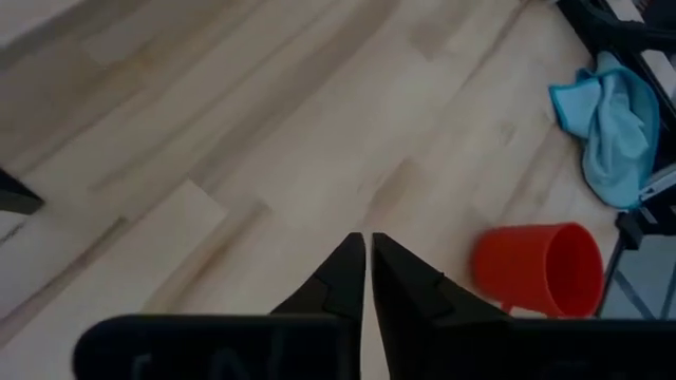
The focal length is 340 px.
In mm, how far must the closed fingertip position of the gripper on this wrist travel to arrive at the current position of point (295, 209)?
195

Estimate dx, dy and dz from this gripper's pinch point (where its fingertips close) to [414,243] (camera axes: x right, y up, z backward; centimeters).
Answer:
(6.4, -3.1, -23.6)

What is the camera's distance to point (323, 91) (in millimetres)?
325

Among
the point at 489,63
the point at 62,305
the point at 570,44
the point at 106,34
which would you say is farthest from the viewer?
the point at 570,44

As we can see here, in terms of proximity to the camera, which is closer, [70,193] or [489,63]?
[70,193]

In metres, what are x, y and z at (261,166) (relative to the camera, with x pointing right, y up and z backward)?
(-0.067, 0.023, -0.291)

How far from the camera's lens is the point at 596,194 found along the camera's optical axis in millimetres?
482

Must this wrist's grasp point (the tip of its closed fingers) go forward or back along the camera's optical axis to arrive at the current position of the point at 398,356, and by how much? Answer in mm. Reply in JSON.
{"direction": "back", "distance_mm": 32}

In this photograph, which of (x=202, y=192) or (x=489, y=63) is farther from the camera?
(x=489, y=63)

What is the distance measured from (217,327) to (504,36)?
0.519 metres

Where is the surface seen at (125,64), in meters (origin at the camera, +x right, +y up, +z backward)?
(-0.164, 0.098, -0.257)

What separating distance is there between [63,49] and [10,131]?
0.223 ft

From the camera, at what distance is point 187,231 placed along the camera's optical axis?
10.25 inches

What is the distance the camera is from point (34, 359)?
0.704 ft

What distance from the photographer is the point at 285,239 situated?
0.957 ft

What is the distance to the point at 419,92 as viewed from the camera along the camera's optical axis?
373 millimetres

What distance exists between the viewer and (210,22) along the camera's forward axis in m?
0.288

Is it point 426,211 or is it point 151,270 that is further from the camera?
point 426,211

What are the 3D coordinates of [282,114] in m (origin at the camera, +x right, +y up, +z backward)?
(-0.052, 0.070, -0.304)

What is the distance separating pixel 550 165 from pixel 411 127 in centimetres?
22.4

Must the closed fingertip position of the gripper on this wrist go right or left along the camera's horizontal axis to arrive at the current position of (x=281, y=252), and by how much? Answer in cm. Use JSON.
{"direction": "left", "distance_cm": 6.0}

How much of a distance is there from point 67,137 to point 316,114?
19.1cm

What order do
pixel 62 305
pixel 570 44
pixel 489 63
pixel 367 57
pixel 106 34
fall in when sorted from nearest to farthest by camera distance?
pixel 62 305, pixel 106 34, pixel 367 57, pixel 489 63, pixel 570 44

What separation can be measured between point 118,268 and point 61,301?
0.121 feet

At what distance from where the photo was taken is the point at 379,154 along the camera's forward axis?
13.44 inches

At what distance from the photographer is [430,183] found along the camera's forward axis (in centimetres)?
36.4

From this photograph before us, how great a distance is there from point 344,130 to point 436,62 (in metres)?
0.151
